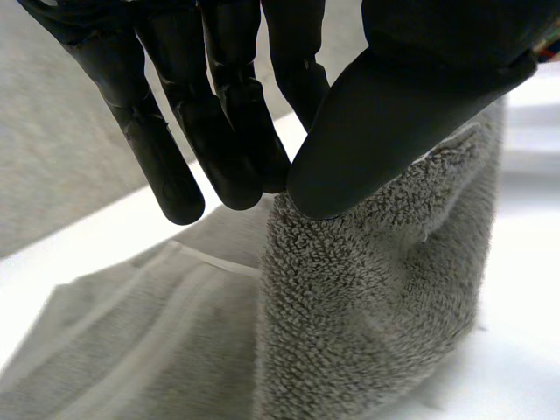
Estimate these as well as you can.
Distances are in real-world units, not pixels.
[request] Work out how far point <56, 150> is from point <132, 158>. Reply in plain English.
[reply] Around 13.3 cm, point to point.
[request] How far is point <56, 150> from where the picture was taken? Reply in plain English.
[reply] Point <56, 150> sits about 62.0 cm away.
[request] the depth at point <15, 74>? Reply in plain English.
[reply] Approximately 55.9 cm.
[request] Determine whether point <52, 358> is positioned farther from the camera than point <10, 115>. Answer yes or no.
[reply] No.
